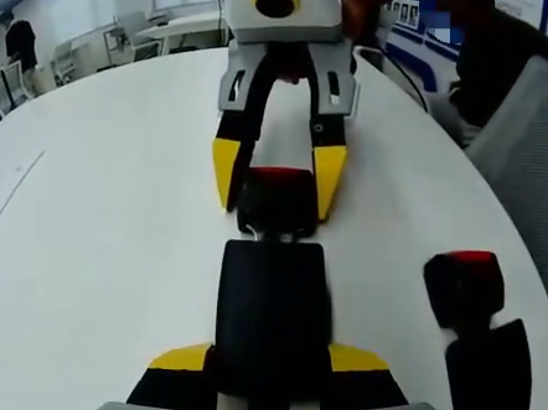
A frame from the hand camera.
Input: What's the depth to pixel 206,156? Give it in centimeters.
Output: 23.1
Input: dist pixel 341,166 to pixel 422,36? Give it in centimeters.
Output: 231.1
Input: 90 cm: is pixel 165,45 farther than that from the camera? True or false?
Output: True
